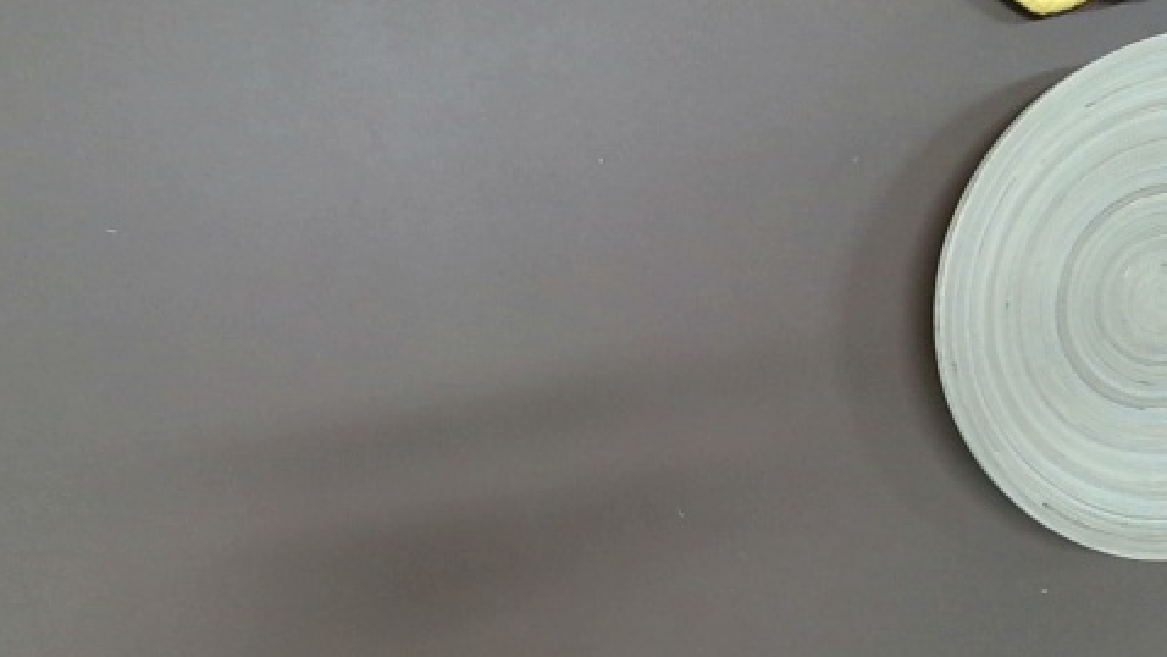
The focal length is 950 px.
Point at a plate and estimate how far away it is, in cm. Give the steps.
Position in the image: (1097, 269)
Endpoints: (1096, 62), (1096, 548)
Span in the image = 548 − 62 = 486 px
Physical span ≈ 27.9 cm
Depth = focal length × physical span ÷ span in the image = 950 × 27.9 ÷ 486 = 54.5 cm
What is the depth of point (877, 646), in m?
0.583
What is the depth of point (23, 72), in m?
0.518
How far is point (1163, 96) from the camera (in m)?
0.529
